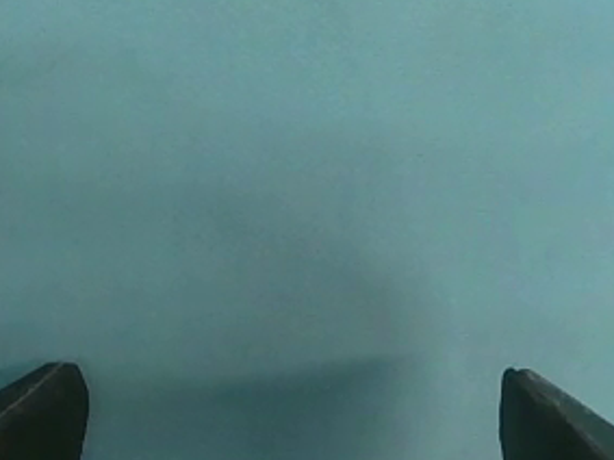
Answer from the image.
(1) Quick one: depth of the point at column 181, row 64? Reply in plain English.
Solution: The image puts the point at column 181, row 64 at a depth of 0.150 m.
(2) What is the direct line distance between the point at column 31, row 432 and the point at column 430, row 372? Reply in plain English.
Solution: Straight-line distance, the point at column 31, row 432 to the point at column 430, row 372: 0.082 m.
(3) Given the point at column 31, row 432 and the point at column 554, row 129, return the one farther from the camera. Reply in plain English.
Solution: Comparing the point at column 31, row 432 with the point at column 554, row 129, the object at greater depth is the point at column 554, row 129.
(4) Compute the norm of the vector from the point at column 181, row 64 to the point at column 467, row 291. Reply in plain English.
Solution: Going straight from the point at column 181, row 64 to the point at column 467, row 291 covers 0.073 m.
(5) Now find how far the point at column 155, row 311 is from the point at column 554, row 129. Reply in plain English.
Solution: The distance of the point at column 554, row 129 from the point at column 155, row 311 is about 0.089 m.
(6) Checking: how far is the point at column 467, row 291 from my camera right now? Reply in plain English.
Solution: Relative to the camera, the point at column 467, row 291 sits at a depth of 0.173 m.
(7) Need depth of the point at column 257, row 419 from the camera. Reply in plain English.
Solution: The point at column 257, row 419 lies at roughly 0.163 m from the camera.
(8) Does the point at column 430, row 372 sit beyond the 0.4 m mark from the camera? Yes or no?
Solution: No.
